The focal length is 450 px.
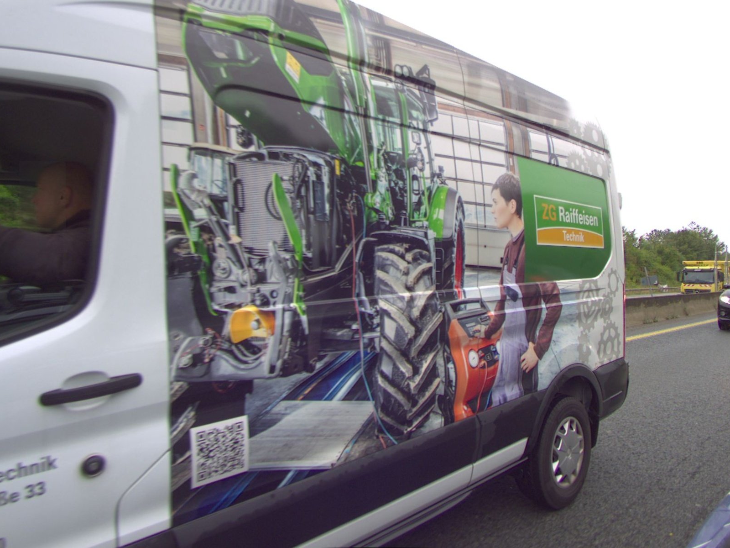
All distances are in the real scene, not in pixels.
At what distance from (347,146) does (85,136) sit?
81 cm

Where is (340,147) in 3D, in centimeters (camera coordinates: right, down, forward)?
(-9, -44, 162)

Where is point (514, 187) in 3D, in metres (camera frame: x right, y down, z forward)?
(0.86, -0.48, 2.56)

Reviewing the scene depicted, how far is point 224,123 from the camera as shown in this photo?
4.67 ft

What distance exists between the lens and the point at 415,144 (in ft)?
6.42

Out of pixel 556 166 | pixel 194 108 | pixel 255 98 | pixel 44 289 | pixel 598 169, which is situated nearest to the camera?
pixel 44 289

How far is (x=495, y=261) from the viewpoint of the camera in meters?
2.40

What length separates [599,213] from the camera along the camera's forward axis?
10.6ft

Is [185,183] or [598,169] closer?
[185,183]

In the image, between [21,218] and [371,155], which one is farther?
[371,155]

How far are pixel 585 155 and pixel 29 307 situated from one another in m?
3.22

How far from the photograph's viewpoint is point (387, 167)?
2.00m

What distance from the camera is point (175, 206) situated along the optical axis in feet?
4.74

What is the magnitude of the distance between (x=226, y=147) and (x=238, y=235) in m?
0.28

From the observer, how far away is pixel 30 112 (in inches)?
57.6

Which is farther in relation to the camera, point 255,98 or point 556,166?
point 556,166

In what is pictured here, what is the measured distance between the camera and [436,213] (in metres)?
1.99

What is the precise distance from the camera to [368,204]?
175cm

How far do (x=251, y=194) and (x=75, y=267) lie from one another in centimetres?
52

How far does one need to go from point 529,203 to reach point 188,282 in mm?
1974

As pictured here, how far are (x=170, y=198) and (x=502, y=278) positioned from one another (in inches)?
68.8

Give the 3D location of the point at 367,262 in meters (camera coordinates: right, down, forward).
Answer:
(0.01, -0.05, 1.89)

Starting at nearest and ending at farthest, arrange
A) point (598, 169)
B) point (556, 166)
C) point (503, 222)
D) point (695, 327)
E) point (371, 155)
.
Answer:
point (371, 155), point (503, 222), point (556, 166), point (598, 169), point (695, 327)
